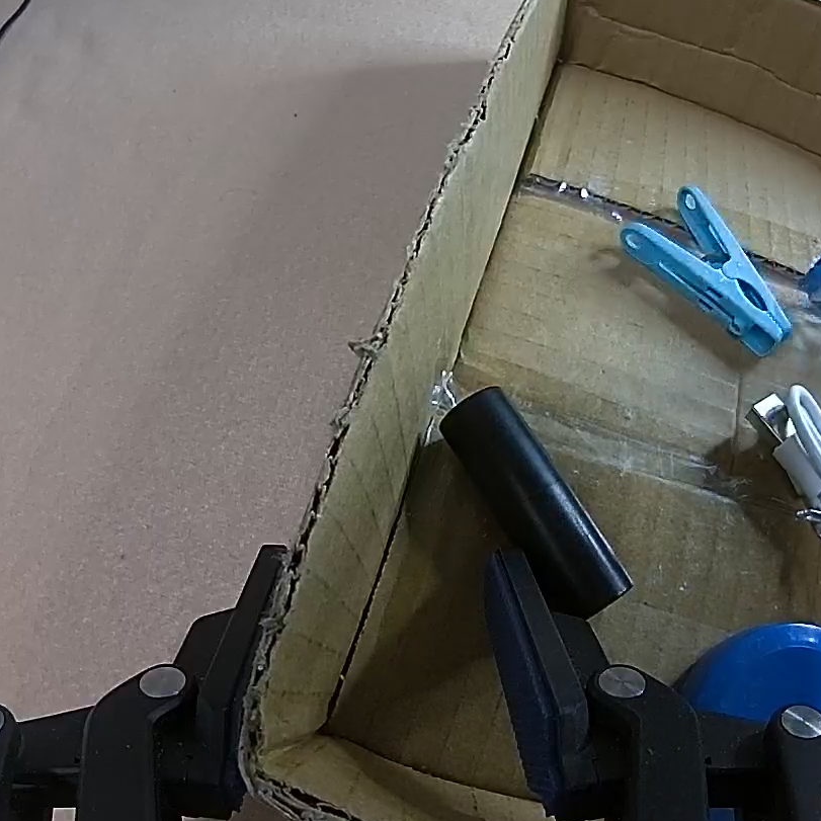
Along the viewing direction, how far away is the blue disc in cm? Leave out the unit.
9.9

need width of the black cylinder
Use cm. Leave out the unit.
1.6

